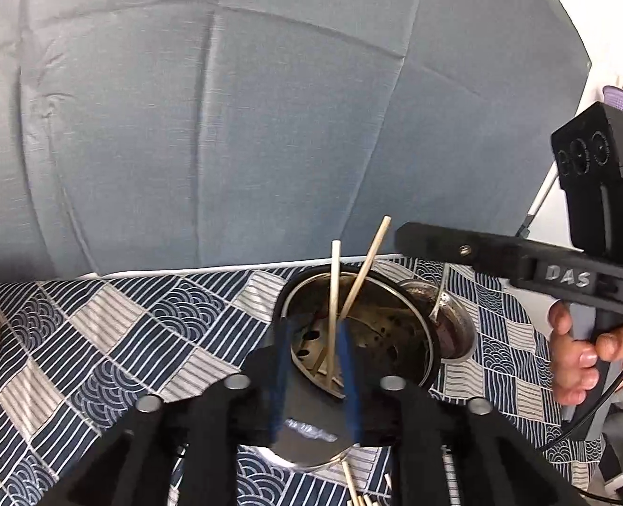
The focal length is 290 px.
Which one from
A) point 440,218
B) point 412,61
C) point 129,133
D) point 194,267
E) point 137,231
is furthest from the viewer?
point 440,218

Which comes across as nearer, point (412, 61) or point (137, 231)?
point (412, 61)

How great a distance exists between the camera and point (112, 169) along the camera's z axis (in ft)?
0.752

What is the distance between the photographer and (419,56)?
0.250 metres

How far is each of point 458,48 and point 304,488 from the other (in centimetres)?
51.2

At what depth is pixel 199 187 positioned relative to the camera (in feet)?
0.934

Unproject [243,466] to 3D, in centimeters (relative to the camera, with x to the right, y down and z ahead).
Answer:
(-6.6, 20.3, 21.7)

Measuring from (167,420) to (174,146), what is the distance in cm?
24.8

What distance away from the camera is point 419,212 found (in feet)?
1.446

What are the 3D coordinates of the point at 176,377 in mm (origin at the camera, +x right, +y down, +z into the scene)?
(-144, 132, 264)

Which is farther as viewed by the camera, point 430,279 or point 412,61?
point 430,279

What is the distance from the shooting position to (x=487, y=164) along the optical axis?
1.360 feet

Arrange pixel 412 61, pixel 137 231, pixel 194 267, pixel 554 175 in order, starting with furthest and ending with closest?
pixel 554 175
pixel 194 267
pixel 137 231
pixel 412 61

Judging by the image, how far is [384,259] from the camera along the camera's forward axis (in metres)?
0.510

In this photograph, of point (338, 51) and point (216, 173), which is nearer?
point (338, 51)

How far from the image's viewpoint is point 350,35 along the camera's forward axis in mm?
218

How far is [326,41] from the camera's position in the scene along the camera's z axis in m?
0.217

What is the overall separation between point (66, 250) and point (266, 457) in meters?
0.325

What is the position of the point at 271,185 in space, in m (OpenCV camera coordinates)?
(-0.044, -0.075, 0.316)

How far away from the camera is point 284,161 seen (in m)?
0.299

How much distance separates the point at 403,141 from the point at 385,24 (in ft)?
0.494

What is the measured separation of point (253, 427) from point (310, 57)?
0.277 m

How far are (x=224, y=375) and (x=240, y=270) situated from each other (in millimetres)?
157
